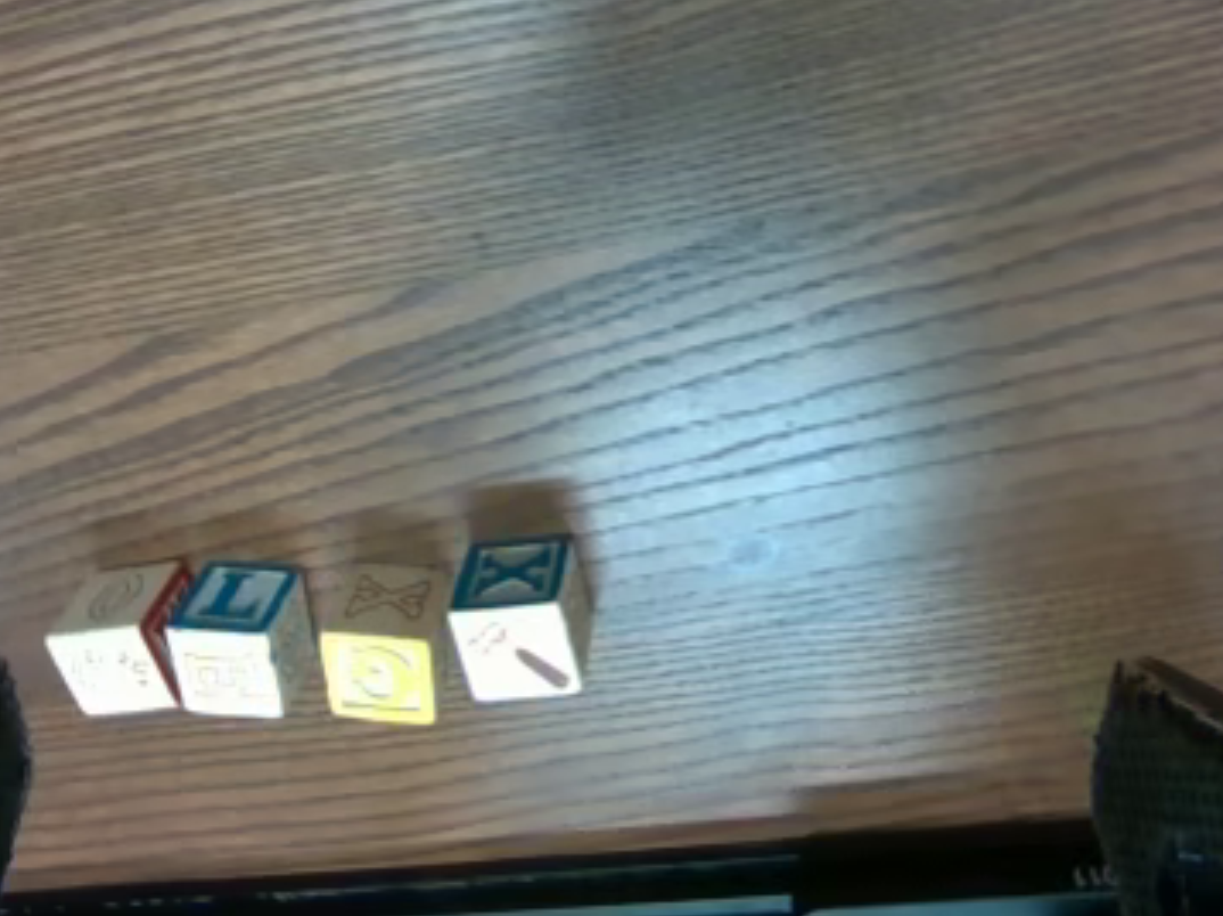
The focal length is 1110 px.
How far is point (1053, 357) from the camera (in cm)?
26.3
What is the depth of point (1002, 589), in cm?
29.2
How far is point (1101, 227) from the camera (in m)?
0.248
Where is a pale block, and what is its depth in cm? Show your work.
Location: (520, 603)
Edges: (513, 540), (527, 700)
Size in the image = √((527 − 513)² + (700 − 540)²) = 161 px
Physical size ≈ 4.2 cm
Depth = focal length × physical size / size in the image = 1110 × 4.2 / 161 = 29.0 cm
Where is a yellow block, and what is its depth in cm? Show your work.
Location: (377, 668)
Edges: (326, 678), (432, 678)
Size in the image = 432 − 326 = 106 px
Physical size ≈ 3.0 cm
Depth = focal length × physical size / size in the image = 1110 × 3.0 / 106 = 31.4 cm
